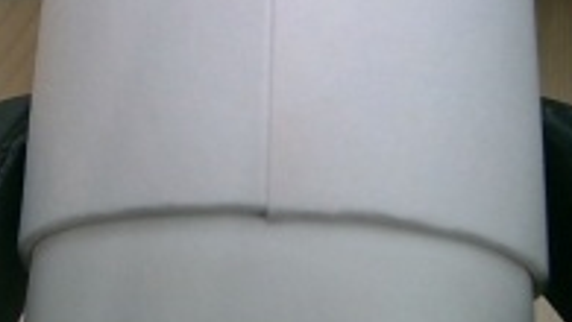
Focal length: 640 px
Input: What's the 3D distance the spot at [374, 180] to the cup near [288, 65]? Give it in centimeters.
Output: 1.4 centimetres
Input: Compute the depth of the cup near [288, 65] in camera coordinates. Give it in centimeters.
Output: 6.4 centimetres
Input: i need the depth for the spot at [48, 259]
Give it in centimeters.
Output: 6.9 centimetres
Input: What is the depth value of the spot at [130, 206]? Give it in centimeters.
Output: 6.3 centimetres
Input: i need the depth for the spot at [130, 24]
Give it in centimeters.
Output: 6.7 centimetres
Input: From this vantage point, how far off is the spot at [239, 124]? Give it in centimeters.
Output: 6.3 centimetres
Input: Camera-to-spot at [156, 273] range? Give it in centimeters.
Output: 6.1 centimetres
